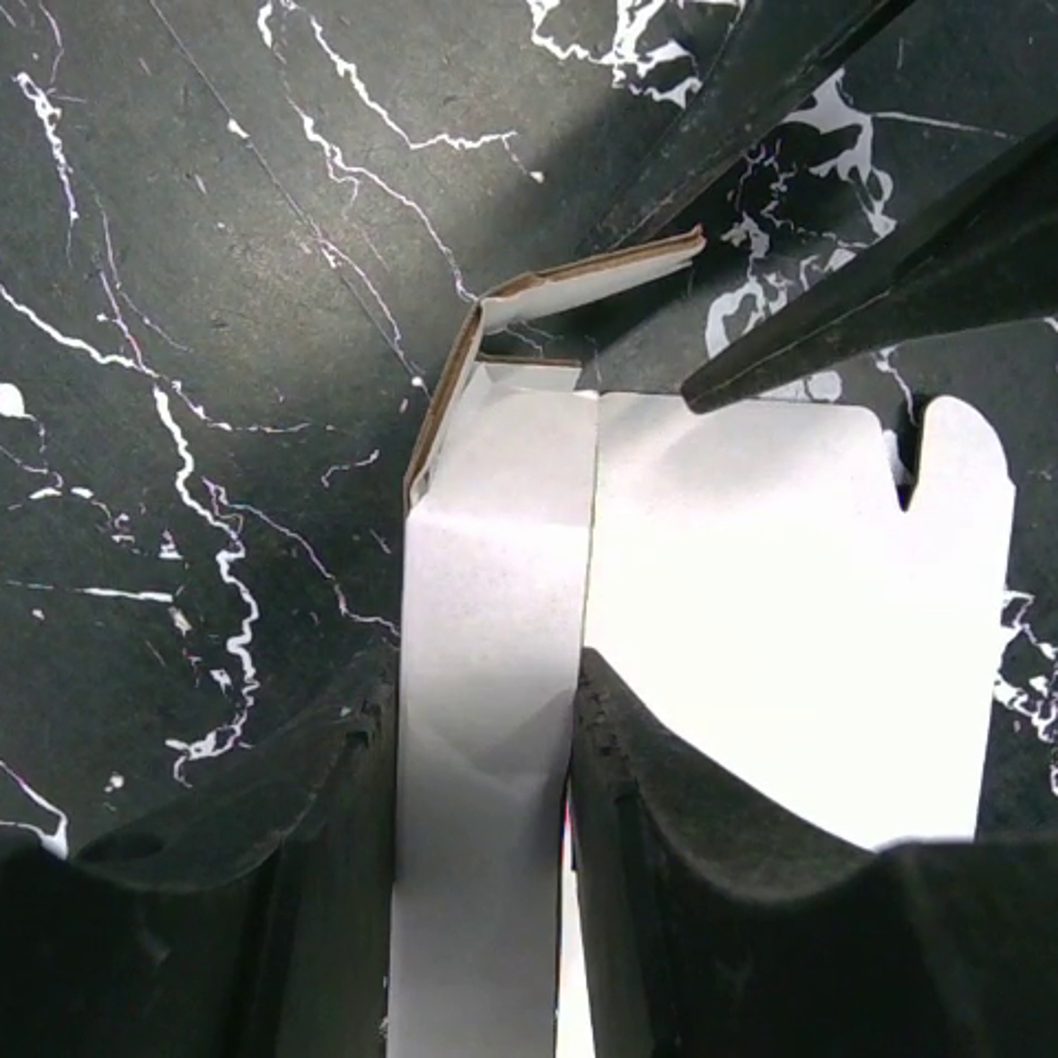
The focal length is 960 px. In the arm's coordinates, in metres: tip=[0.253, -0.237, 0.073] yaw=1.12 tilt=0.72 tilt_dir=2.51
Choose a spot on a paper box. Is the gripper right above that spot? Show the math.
Paper box: pixel (490, 598)
Where the gripper would land: (483, 651)
Gap right in the picture ≈ -0.002 m
Gap up in the picture ≈ 0.014 m
Picture right, in the arm's axes = (cos(yaw), sin(yaw)) = (cos(1.12), sin(1.12)) = (0.436, 0.900)
Picture up, in the arm's axes = (-sin(yaw), cos(yaw)) = (-0.900, 0.436)
Move = gap right × picture right + gap up × picture up = -0.002 × (0.436, 0.900) + 0.014 × (-0.900, 0.436) = (-0.013, 0.004) m
Target = tip + move = (0.253, -0.237) + (-0.013, 0.004) = (0.240, -0.233) m
Length of the move = √((-0.013)² + 0.004²) = 0.014 m
Lined up (within 0.02 m)? 0.014 < 0.02, so yes
